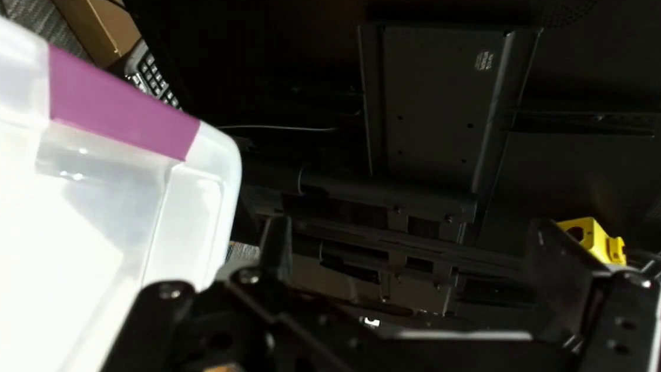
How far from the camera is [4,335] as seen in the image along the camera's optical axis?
18.1cm

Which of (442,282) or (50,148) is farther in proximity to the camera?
(442,282)

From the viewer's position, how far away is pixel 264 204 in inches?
36.12

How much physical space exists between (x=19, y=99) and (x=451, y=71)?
453 mm

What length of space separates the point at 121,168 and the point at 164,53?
1.624 ft

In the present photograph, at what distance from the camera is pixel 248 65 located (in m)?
0.64

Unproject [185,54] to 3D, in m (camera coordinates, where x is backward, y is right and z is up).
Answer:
(-0.656, -0.221, 0.201)

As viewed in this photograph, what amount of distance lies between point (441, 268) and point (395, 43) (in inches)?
18.89

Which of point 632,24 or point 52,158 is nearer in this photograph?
point 52,158

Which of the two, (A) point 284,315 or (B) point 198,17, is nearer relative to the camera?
(A) point 284,315

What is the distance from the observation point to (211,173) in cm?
31.5

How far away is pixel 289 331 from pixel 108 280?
0.19 m

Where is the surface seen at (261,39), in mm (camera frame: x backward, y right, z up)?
(-587, -94, 200)

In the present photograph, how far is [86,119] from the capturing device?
194 mm

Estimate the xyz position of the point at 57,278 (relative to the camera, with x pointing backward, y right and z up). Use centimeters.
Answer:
(-20.4, -12.8, -4.4)

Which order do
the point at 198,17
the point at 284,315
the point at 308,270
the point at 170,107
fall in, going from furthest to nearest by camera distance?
1. the point at 308,270
2. the point at 198,17
3. the point at 170,107
4. the point at 284,315

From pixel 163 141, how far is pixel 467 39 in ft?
1.19

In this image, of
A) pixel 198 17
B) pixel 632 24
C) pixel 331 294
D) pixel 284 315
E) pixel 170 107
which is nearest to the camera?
pixel 284 315

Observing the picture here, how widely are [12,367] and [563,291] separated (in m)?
0.22

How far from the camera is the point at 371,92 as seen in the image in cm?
59.2

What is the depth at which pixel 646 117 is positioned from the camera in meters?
0.51

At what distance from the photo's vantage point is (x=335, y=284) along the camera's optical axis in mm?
1284

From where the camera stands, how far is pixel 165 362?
0.08 metres
